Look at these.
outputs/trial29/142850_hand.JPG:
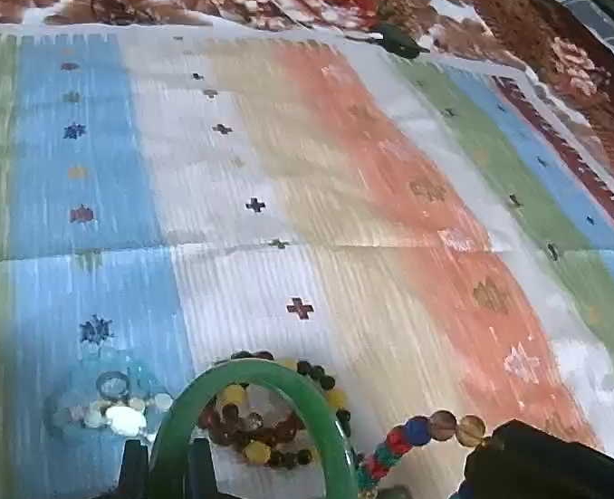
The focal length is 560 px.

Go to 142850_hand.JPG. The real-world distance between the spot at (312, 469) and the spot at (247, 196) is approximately 24.0 cm.
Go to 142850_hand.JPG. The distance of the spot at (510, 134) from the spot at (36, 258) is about 64.4 cm.
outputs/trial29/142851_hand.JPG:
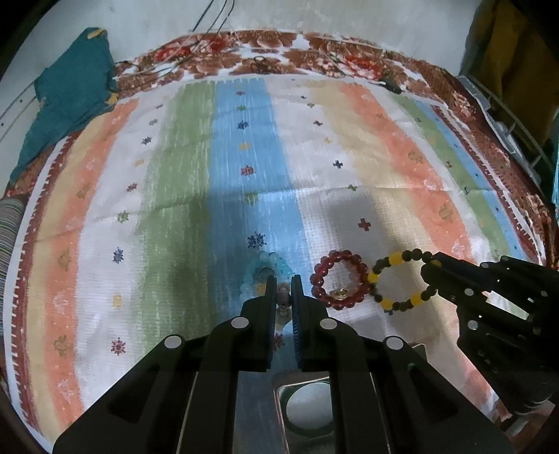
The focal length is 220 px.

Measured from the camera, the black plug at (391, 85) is 53.6 cm away.
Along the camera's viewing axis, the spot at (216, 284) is 22.3 cm out.
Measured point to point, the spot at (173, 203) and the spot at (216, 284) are 12.9 cm apart.
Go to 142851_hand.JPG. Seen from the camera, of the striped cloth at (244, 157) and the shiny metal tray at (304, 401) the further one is the striped cloth.
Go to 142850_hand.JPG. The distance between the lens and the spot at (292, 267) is 41.9 cm.
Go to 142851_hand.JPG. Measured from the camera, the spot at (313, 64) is 52.3 cm away.
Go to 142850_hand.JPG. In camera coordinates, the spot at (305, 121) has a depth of 58.8 cm.
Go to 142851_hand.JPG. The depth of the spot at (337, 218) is 27.3 cm.
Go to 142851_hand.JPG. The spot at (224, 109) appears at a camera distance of 37.3 cm.
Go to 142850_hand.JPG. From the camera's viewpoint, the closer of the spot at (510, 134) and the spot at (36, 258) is the spot at (36, 258).
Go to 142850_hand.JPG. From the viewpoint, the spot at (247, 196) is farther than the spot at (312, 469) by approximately 15.6 cm.
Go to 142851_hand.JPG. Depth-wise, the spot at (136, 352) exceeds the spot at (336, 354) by 10.4 cm.
